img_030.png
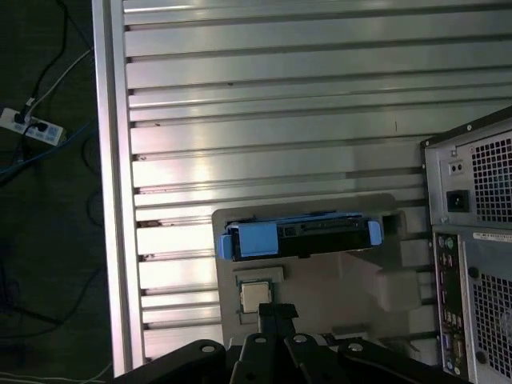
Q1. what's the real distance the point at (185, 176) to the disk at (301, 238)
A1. Around 20.2 cm, point to point.

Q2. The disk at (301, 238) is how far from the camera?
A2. Depth: 22.3 cm.

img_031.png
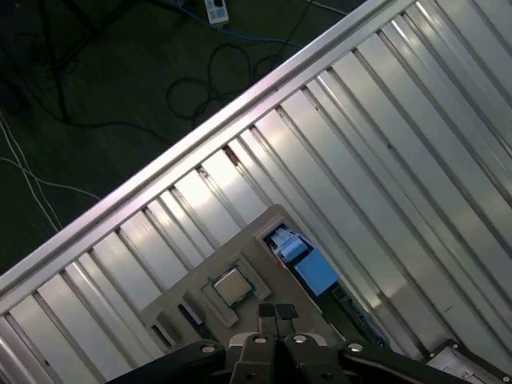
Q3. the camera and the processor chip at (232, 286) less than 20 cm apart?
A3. No.

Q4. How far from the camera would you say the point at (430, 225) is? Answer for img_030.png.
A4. Its depth is about 38.2 cm.

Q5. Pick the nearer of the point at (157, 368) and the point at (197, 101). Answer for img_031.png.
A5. The point at (157, 368) is nearer.

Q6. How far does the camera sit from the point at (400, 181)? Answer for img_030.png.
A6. Close to 38.4 cm.

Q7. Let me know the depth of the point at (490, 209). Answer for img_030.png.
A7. 29.8 cm from the camera.

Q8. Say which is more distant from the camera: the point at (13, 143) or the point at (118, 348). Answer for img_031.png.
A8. The point at (13, 143) is deeper.

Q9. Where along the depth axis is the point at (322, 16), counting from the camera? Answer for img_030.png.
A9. Looks like 39.3 cm.

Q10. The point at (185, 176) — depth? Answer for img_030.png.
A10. Roughly 38.1 cm.

